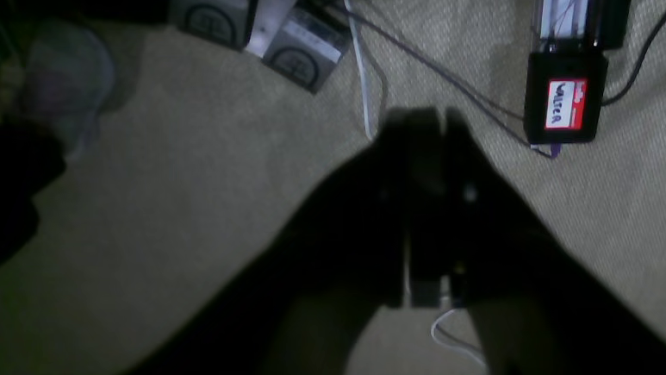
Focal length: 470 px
I need to know which is nearer the camera, the spot at pixel (110, 319) or the spot at pixel (519, 140). Reply in plain English. The spot at pixel (519, 140) is closer to the camera.
Is the spot at pixel (613, 126) at less than 20 in from the camera? Answer yes or no. No.
How far away from the viewer does the spot at pixel (131, 114) sit? Reply in plain English. The camera is 32.5 in from the spot at pixel (131, 114).
Using depth, how far is the spot at pixel (84, 102) from the spot at pixel (519, 140)? Reply in plain English. They're about 26.5 in apart.
The spot at pixel (613, 126) is how far from the spot at pixel (110, 319)? Reply in plain English. I get 44.7 in.
Give the 3D distance separating the spot at pixel (499, 67) and the spot at pixel (131, 114). Reply in plain English. Around 23.3 in.
